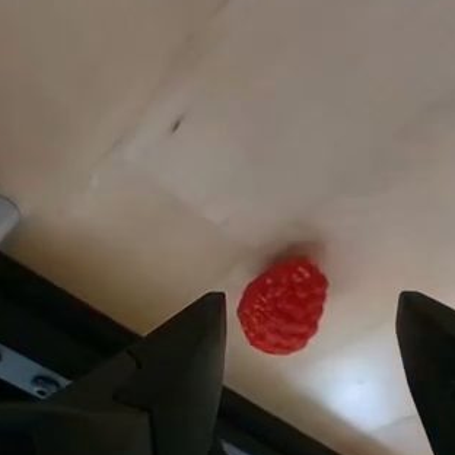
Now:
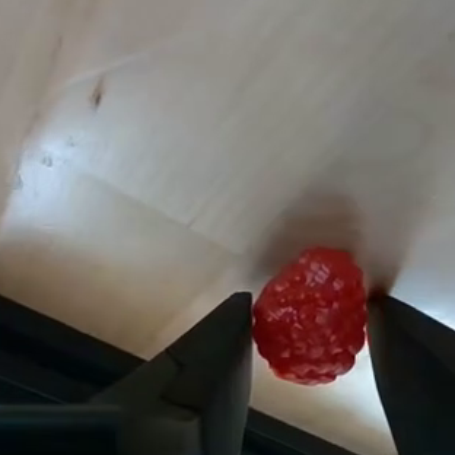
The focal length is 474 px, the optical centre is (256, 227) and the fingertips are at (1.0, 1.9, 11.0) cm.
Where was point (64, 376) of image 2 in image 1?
[87, 345]
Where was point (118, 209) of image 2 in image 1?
[167, 209]
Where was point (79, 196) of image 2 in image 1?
[140, 196]
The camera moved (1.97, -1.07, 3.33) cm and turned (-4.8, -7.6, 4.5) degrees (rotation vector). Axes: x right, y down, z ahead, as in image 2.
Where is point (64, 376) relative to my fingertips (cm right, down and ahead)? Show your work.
Match in image 1: (87, 345)
Lens distortion: small
Corrected for the turn = (87, 345) rotated by (4.8, 7.6, -4.5) degrees = (165, 310)
Disparity in x = 165 − 64 = 101 px
Pixels from centre = 165 − 256 = -91 px
Depth = (focal length × move right − pixels from centre × move ahead) / disparity = (474 × 1.97 − (-91) × 3.33) / 101 = (933.78 − (-303.03)) / 101 = 1236.81 / 101 = 12.2 cm
Right of the camera = (x − centre x) × depth / focal length = (64 − 256) × 12.2 / 474 = -4.9 cm
Down from the camera = (y − centre y) × depth / focal length = (376 − 227) × 12.2 / 474 = 3.8 cm
From the fingertips = (right, down, depth) − fingertips = (-4.9, 3.8, 12.2) − (1.0, 1.9, 11.0) = (-5.9, 1.9, 1.2) cm
If I closed now, would that point be between the fingertips? no
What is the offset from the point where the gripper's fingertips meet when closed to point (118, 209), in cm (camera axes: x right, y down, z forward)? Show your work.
Match in image 1: (167, 209)
Lens distortion: small
Corrected for the turn = (167, 209) rotated by (4.8, 7.6, -4.5) degrees = (228, 174)
Disparity in x = 228 − 118 = 110 px
Pixels from centre = 228 − 256 = -28 px
Depth = (focal length × move right − pixels from centre × move ahead) / disparity = (474 × 1.97 − (-28) × 3.33) / 110 = (933.78 − (-93.24)) / 110 = 1027.02 / 110 = 9.3 cm
Right of the camera = (x − centre x) × depth / focal length = (118 − 256) × 9.3 / 474 = -2.7 cm
Down from the camera = (y − centre y) × depth / focal length = (209 − 227) × 9.3 / 474 = -0.4 cm
From the fingertips = (right, down, depth) − fingertips = (-2.7, -0.4, 9.3) − (1.0, 1.9, 11.0) = (-3.7, -2.3, -1.7) cm
If I closed now, would that point be between the fingertips? no
